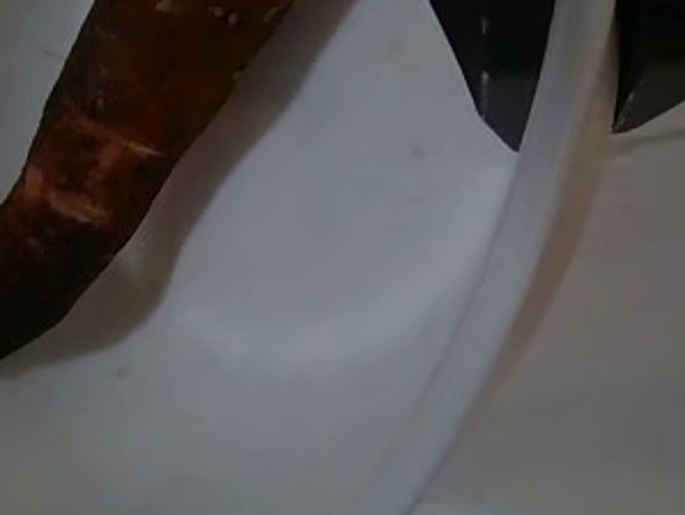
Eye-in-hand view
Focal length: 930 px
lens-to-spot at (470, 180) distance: 12 cm
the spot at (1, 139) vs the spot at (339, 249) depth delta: 5 cm
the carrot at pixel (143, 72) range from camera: 14 cm
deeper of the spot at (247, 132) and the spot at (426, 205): The spot at (247, 132)
